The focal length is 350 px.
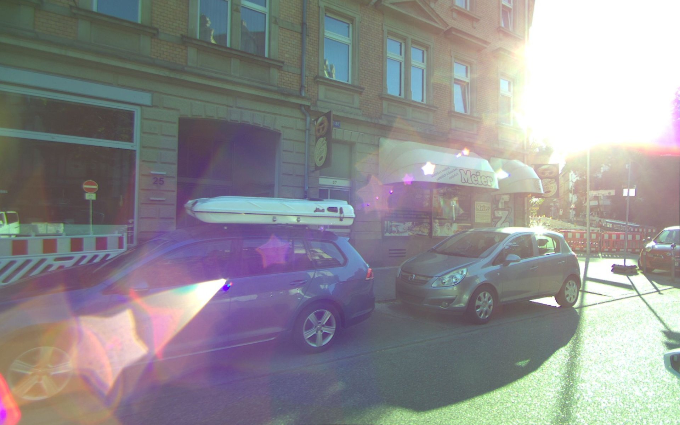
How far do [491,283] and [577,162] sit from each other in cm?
6517

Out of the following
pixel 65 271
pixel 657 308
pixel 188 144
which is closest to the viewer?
pixel 65 271

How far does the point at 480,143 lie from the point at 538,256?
26.0ft

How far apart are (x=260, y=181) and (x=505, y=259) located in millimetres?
7577

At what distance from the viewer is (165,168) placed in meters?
7.90

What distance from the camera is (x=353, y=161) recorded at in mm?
10473

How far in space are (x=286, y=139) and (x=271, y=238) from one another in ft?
18.9

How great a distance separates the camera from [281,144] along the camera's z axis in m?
9.31

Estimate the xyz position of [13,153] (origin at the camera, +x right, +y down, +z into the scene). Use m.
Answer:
(-9.89, -1.79, 10.49)

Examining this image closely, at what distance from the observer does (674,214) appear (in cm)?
3305

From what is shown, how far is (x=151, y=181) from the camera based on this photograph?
7751 millimetres

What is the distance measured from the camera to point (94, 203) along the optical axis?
11.5m

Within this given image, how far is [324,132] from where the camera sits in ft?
29.9

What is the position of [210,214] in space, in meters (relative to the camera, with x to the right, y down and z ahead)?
(-1.40, 0.00, 3.69)

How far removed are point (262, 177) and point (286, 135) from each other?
202 centimetres

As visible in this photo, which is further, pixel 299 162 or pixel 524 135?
pixel 524 135

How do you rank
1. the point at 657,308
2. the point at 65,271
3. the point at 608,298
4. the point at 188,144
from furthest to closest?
the point at 188,144
the point at 608,298
the point at 657,308
the point at 65,271

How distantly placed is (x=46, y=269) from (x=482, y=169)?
11084 millimetres

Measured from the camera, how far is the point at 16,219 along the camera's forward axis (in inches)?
413

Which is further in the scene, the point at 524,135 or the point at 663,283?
the point at 524,135

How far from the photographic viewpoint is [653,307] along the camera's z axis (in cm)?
646

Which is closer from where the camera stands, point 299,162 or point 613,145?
point 299,162

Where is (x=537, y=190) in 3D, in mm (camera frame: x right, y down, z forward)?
(7156, -886, 12811)
